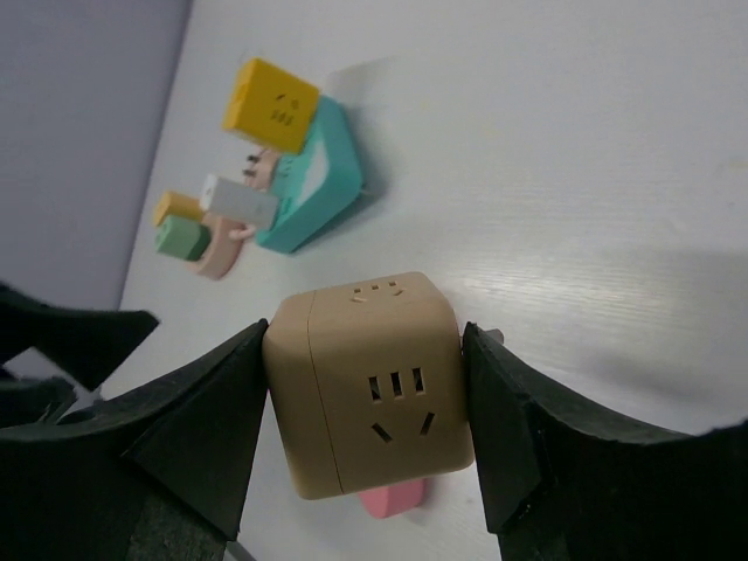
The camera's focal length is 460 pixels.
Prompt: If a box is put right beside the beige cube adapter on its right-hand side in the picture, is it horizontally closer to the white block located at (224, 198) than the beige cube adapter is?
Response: no

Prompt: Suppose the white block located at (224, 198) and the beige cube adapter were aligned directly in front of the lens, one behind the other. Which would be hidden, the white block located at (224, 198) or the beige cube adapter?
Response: the white block

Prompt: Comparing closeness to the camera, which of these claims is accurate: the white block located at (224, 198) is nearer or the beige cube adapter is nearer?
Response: the beige cube adapter is nearer

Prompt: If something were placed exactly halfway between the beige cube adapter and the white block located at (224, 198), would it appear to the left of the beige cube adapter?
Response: yes

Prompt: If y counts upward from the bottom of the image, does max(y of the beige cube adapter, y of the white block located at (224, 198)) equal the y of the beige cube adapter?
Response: no

